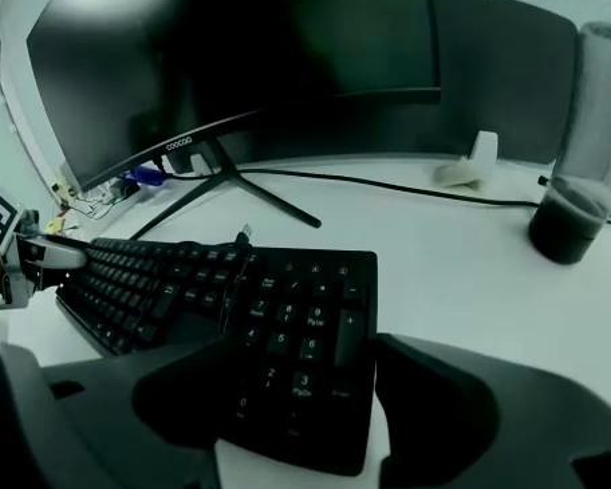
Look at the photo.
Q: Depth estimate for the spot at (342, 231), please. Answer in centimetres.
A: Approx. 21.4 cm
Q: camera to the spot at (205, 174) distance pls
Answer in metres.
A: Approx. 0.414 m
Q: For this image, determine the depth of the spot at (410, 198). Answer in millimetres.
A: Approx. 223 mm
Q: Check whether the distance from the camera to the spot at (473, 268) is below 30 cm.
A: Yes
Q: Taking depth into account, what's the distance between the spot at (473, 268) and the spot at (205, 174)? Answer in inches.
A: Approx. 19.4 in
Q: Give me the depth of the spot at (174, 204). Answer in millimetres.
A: Approx. 303 mm
